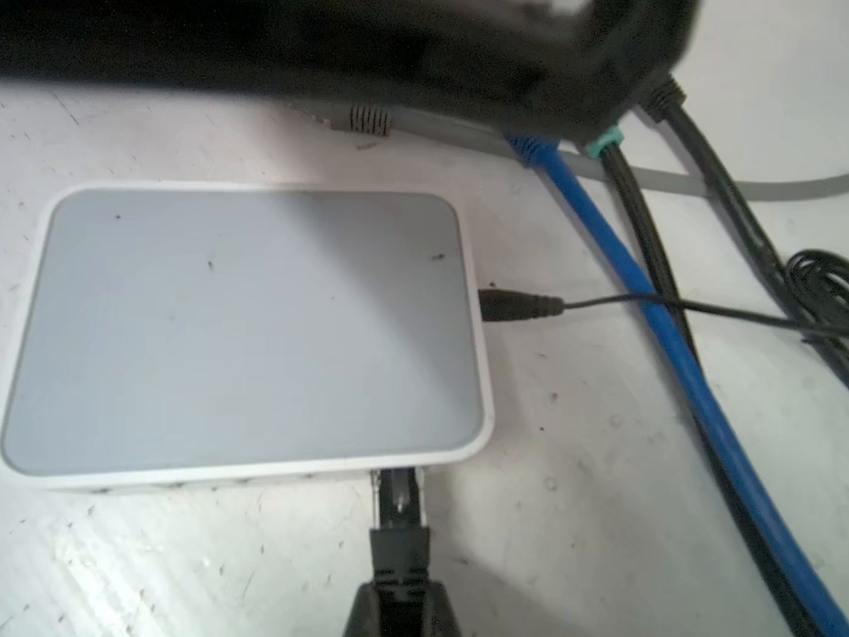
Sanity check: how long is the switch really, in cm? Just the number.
10.6

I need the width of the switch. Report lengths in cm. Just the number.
7.4

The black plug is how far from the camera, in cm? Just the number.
8.7

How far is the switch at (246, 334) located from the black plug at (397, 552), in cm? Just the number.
5.6

